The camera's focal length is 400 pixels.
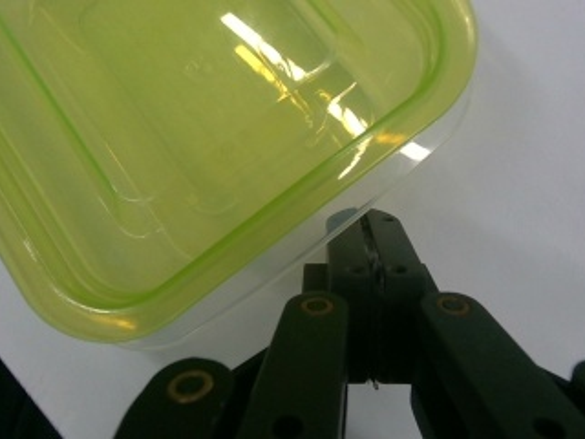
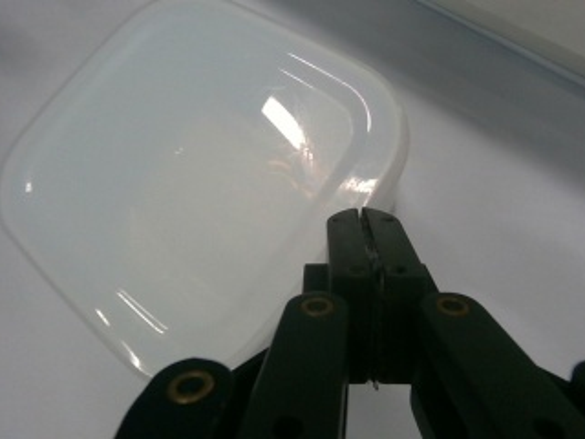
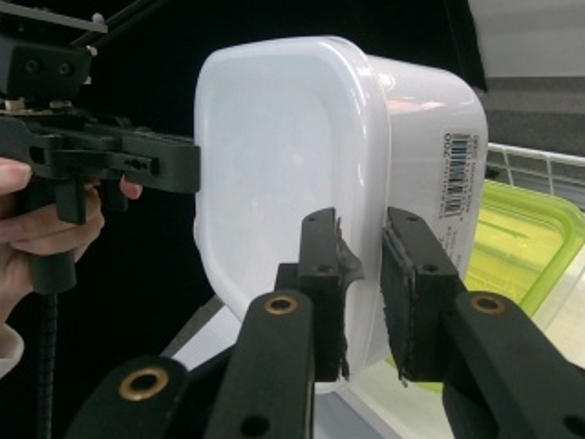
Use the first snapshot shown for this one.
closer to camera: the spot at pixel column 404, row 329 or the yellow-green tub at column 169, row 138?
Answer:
the spot at pixel column 404, row 329
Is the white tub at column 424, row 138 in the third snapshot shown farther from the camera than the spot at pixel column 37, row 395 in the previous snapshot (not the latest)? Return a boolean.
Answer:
false
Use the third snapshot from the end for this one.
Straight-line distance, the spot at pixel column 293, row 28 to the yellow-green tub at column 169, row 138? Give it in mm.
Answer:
~58 millimeters
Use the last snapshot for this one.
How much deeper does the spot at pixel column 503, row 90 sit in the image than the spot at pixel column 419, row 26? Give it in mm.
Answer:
~503 millimeters
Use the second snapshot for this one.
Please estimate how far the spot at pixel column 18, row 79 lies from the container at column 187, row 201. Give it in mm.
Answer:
~171 millimeters
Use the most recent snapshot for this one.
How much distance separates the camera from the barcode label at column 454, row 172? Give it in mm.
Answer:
~136 millimeters
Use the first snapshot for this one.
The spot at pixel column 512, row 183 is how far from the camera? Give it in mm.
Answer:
~126 millimeters
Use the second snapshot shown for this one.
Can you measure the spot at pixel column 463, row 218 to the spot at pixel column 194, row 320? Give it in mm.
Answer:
~122 millimeters
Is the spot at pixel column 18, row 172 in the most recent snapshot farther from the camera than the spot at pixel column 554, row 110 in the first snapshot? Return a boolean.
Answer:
true
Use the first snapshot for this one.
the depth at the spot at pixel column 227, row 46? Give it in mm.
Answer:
~141 millimeters
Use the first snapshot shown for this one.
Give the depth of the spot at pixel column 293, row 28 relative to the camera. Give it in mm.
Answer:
~140 millimeters
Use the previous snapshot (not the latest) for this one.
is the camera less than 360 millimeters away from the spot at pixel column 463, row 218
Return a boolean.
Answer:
true
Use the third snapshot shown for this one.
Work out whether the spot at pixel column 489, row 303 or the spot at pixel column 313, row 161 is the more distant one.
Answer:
the spot at pixel column 313, row 161
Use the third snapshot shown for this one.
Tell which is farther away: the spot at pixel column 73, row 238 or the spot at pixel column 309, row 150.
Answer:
the spot at pixel column 73, row 238
